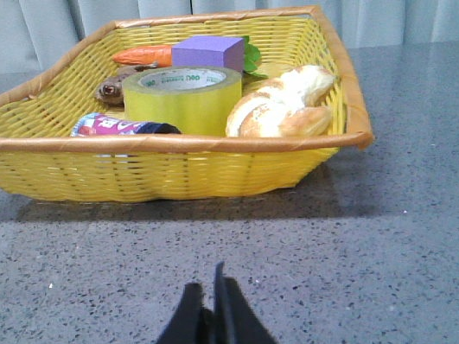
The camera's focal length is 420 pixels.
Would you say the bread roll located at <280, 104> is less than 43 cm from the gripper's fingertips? yes
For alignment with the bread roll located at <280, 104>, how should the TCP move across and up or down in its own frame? 5.0 cm right / 2.7 cm up
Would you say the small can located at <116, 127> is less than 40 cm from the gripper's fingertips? yes
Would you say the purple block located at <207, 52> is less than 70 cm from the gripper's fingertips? yes
